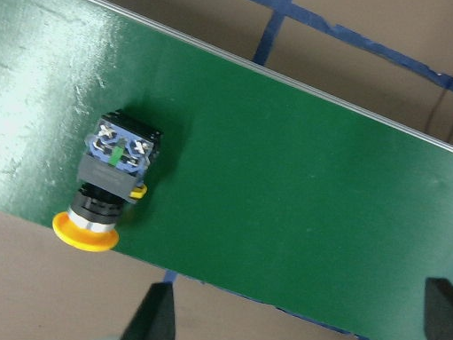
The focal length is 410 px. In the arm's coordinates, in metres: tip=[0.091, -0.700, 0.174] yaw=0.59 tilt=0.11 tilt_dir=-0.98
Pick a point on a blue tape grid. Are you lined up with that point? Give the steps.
Blue tape grid: pixel (283, 6)
Where the gripper would land: (284, 191)
Offset right in the picture ≈ 0.004 m
Offset up in the picture ≈ 0.120 m
Picture right, in the arm's axes = (cos(yaw), sin(yaw)) = (cos(0.59), sin(0.59)) = (0.831, 0.556)
Picture up, in the arm's axes = (-sin(yaw), cos(yaw)) = (-0.556, 0.831)
Move = offset right · picture right + offset up · picture up = 0.004 · (0.831, 0.556) + 0.120 · (-0.556, 0.831) = (-0.063, 0.102) m
New position = tip + move = (0.091, -0.700) + (-0.063, 0.102) = (0.028, -0.598) m
Length of the move = √((-0.063)² + 0.102²) = 0.120 m
Lined up (within 0.02 m)? 0.120 ≥ 0.02, so no
